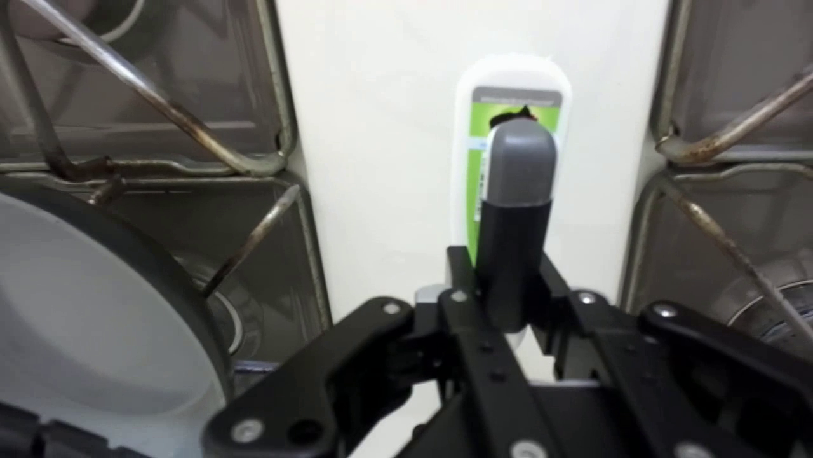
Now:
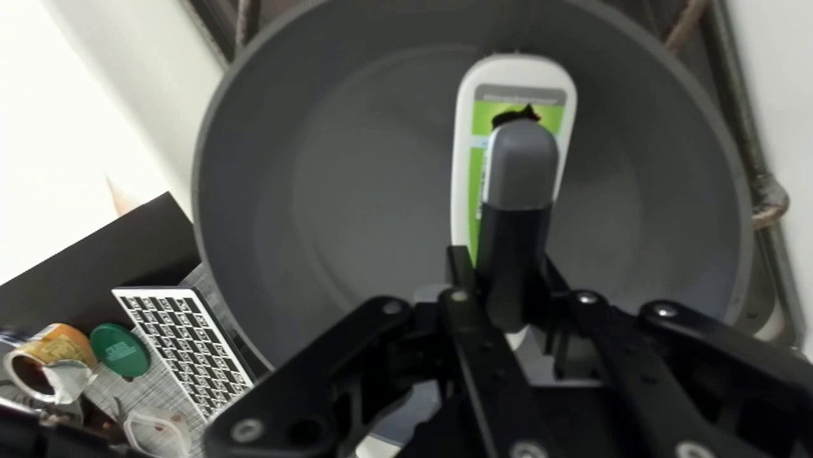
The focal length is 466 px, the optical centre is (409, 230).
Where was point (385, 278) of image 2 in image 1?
[24, 324]
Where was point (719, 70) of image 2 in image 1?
[307, 262]
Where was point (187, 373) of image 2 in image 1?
out of view
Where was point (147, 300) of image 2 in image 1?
out of view
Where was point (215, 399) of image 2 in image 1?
out of view
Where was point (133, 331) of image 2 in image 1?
out of view
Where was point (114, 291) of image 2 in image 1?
out of view
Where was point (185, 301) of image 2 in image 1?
out of view
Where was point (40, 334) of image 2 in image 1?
out of view
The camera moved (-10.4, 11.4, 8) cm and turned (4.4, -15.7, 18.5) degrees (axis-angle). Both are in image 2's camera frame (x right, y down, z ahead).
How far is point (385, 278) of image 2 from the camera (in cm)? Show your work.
In image 1: (24, 324)
Lens distortion: small
Without the rotation = (24, 324) rotated by (-4.4, 15.7, -18.5) degrees = (240, 429)
Parallax in y = 429 - 278 = 151 px
Pixels from centre = 429 - 230 = 199 px
Depth = (focal length * move down - pixels from centre * move ahead) / parallax = (466 * 11.4 - 199 * 8) / 151 = (5312.4 - 1592) / 151 = 3720.4 / 151 = 24.6 cm
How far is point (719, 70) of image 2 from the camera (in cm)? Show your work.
In image 1: (307, 262)
Lens distortion: small
Without the rotation = (307, 262) rotated by (-4.4, 15.7, -18.5) degrees = (455, 307)
Parallax in x = 455 - 719 = -264 px
Pixels from centre = 455 - 409 = 46 px
Depth = (focal length * move right - pixels from centre * move ahead) / parallax = (466 * (-10.4) - 46 * 8) / (-264) = (-4846.4 - 368) / (-264) = -5214.4 / (-264) = 19.8 cm
